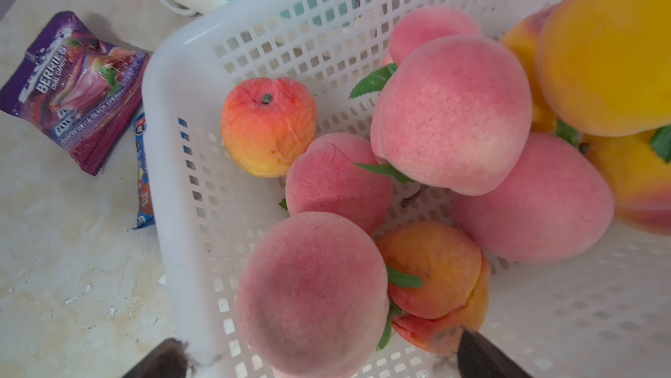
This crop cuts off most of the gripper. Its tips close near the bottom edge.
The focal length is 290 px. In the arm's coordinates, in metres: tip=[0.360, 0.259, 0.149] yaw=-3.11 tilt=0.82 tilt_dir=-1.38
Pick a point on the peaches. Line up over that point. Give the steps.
Peaches: pixel (453, 114)
Going straight down, the gripper lands at: (333, 342)
Error right in the picture: about 0.057 m
Error up in the picture: about 0.089 m
Picture right, in the arm's axes = (cos(yaw), sin(yaw)) = (cos(-3.11), sin(-3.11)) = (-1.000, -0.032)
Picture up, in the arm's axes = (-sin(yaw), cos(yaw)) = (0.032, -1.000)
Move = error right * picture right + error up * picture up = 0.057 * (-1.000, -0.032) + 0.089 * (0.032, -1.000) = (-0.054, -0.091) m
Goal = tip + move = (0.360, 0.259) + (-0.054, -0.091) = (0.306, 0.168) m
Length of the move = sqrt((-0.054)^2 + (-0.091)^2) = 0.106 m
Lined up before moving (within 0.02 m)? 0.106 >= 0.02, so no
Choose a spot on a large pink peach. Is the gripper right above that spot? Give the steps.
Large pink peach: pixel (311, 296)
Going straight down, the gripper lands at: (333, 342)
Error right in the picture: about -0.008 m
Error up in the picture: about 0.017 m
Picture right, in the arm's axes = (cos(yaw), sin(yaw)) = (cos(-3.11), sin(-3.11)) = (-1.000, -0.032)
Picture up, in the arm's axes = (-sin(yaw), cos(yaw)) = (0.032, -1.000)
Move = error right * picture right + error up * picture up = -0.008 * (-1.000, -0.032) + 0.017 * (0.032, -1.000) = (0.009, -0.017) m
Goal = tip + move = (0.360, 0.259) + (0.009, -0.017) = (0.369, 0.242) m
Length of the move = sqrt(0.009^2 + (-0.017)^2) = 0.019 m
Lined up (within 0.02 m)? 0.019 < 0.02, so yes
